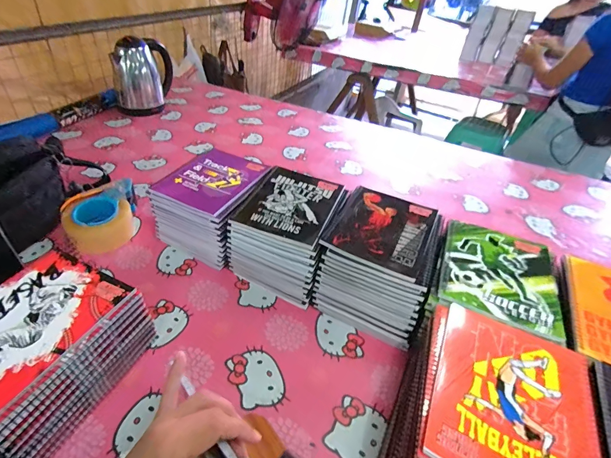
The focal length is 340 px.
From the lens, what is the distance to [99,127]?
3.403 ft

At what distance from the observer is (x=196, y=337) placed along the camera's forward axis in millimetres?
511

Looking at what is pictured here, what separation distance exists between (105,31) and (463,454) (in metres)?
1.538

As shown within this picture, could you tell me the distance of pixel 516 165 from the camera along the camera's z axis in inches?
44.25

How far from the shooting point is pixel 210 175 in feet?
2.141

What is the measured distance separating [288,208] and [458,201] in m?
0.509

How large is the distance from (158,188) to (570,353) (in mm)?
646

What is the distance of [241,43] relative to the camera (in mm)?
1853

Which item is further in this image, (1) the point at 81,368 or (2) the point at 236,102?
(2) the point at 236,102

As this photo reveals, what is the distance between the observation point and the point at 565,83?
1.558m

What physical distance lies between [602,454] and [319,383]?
291mm

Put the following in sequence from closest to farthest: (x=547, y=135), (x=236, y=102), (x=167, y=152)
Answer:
(x=167, y=152)
(x=236, y=102)
(x=547, y=135)

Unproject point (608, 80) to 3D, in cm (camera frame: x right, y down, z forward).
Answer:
(115.3, -57.2, 144.3)

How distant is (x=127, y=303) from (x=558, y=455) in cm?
48.0

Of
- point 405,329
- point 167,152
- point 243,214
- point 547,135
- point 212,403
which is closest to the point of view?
point 212,403

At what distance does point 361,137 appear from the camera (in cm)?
115.6

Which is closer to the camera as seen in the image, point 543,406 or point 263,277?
point 543,406

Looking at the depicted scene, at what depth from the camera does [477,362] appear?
1.349 feet

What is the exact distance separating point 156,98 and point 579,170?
5.842ft

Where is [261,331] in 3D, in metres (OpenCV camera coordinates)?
(-0.071, 0.160, 0.534)

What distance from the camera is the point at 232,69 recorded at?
1.797 metres

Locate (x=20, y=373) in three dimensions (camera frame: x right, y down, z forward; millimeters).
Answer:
(-296, 150, 329)

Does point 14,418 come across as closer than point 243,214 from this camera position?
Yes
